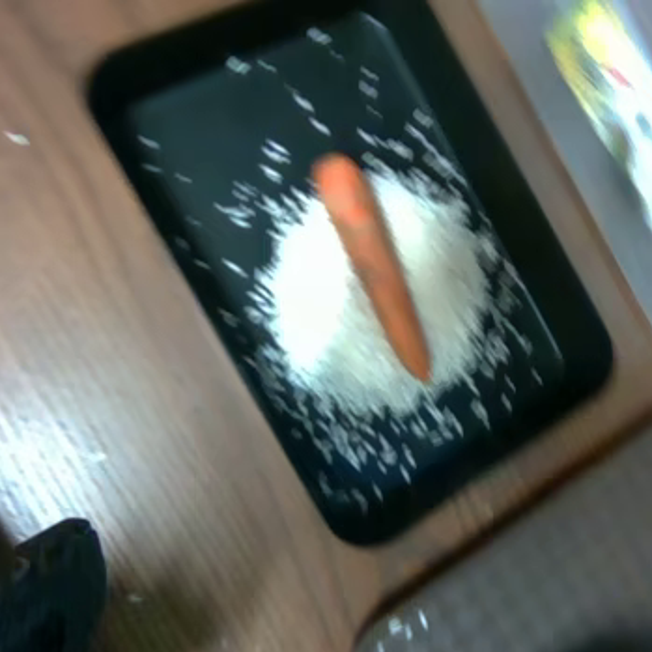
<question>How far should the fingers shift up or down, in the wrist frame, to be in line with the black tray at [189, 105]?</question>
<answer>Up: 41mm</answer>
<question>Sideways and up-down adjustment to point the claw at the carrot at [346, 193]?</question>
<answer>Left: 16mm, up: 0mm</answer>
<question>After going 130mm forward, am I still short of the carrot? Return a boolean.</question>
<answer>True</answer>
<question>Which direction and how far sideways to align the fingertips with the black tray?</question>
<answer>Left: 101mm</answer>
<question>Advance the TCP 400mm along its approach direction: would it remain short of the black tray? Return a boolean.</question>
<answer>False</answer>
